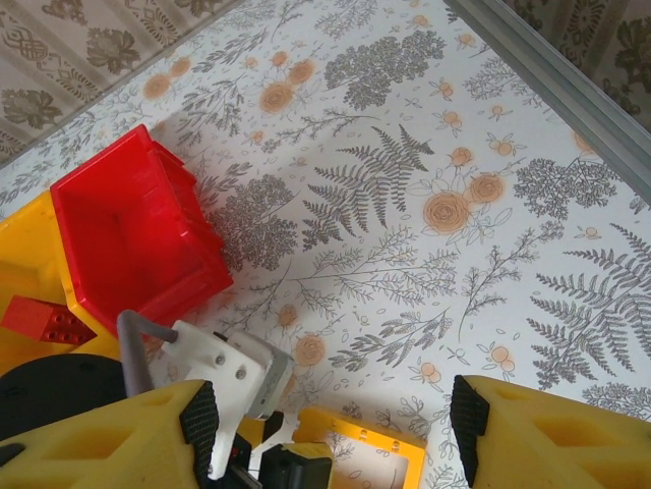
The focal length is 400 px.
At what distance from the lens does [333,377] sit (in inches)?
13.60

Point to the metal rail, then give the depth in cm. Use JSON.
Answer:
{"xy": [549, 71], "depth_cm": 37.4}

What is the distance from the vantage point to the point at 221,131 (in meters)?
0.464

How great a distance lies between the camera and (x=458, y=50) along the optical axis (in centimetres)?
40.9

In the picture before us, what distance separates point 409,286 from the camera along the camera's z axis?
1.151 feet

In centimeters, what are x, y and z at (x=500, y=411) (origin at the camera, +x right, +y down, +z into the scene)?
(3.1, 3.0, 7.1)

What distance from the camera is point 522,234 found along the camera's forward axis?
337mm

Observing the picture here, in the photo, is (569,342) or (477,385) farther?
(569,342)

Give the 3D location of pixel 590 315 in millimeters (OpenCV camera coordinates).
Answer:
(204, 55, 305)

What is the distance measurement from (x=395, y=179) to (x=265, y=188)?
5.37 inches

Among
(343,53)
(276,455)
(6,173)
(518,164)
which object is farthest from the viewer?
(6,173)

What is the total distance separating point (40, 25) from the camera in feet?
1.549

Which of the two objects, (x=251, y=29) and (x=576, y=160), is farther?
(x=251, y=29)

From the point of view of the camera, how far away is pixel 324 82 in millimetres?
444

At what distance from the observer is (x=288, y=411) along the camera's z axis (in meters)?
0.347

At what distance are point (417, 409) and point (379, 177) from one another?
0.211m

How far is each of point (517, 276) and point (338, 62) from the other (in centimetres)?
29.8

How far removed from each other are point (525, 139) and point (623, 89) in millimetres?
106
